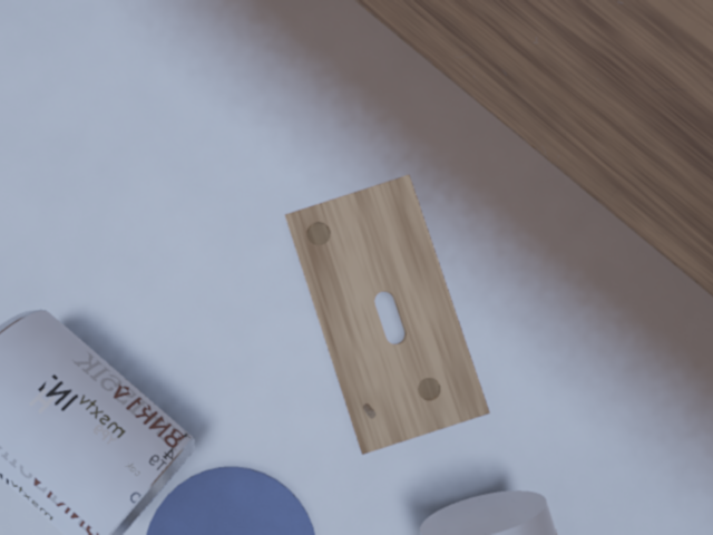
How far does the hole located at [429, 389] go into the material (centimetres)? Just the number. 0.6
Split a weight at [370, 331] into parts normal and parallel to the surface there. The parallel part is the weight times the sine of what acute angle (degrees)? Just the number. 0
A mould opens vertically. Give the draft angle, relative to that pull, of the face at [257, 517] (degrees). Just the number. 90
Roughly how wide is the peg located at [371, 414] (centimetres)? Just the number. 0.4
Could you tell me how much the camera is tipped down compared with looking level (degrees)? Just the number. 84
